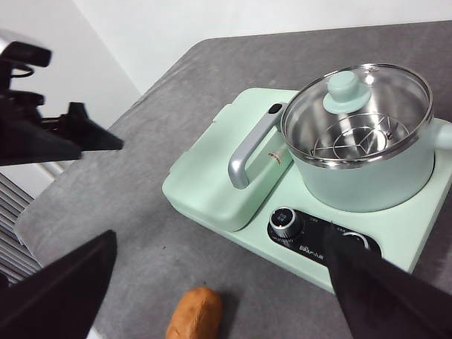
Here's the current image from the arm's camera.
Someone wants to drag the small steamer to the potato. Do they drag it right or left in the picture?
left
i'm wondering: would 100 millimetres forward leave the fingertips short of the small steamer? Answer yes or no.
yes
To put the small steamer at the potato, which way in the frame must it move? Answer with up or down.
down
